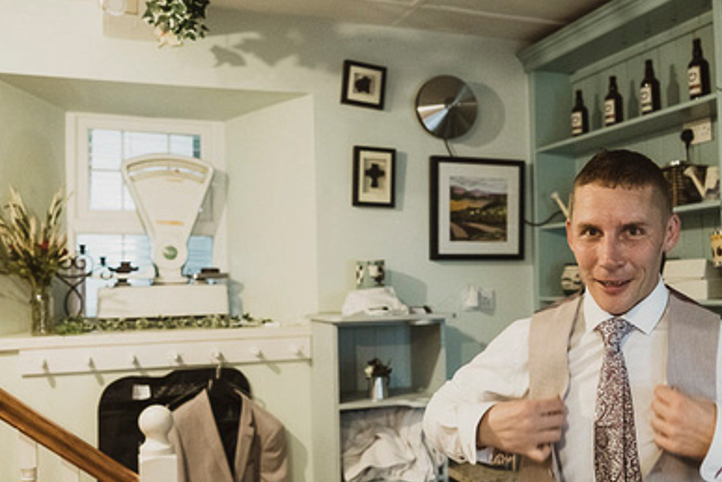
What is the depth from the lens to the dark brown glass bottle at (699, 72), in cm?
290.9
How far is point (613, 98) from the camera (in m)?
3.430
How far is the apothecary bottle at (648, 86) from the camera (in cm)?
320.9
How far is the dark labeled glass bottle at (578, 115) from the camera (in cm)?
371.9
